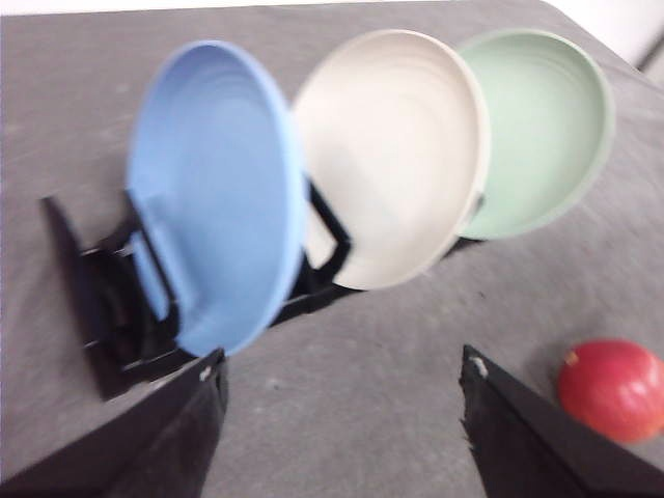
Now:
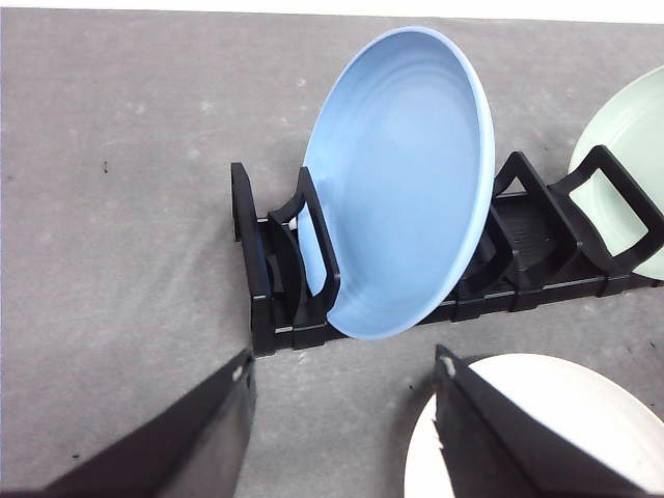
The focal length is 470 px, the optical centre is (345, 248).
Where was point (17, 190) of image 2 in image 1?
out of view
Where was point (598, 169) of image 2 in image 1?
hidden
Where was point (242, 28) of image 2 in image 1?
[44, 35]
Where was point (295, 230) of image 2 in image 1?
[130, 256]
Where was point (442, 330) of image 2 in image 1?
[300, 324]
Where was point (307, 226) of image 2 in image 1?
[143, 250]
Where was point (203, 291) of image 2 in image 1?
[36, 339]
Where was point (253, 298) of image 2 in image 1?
[85, 345]
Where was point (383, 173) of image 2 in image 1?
[210, 186]
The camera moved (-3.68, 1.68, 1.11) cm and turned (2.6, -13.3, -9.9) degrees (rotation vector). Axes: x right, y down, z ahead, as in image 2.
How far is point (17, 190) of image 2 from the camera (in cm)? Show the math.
In image 1: out of view, so can't triangulate
Estimated depth ≈ 40.3 cm
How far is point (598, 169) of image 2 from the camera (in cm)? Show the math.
In image 1: hidden, so can't triangulate
Estimated depth ≈ 43.6 cm
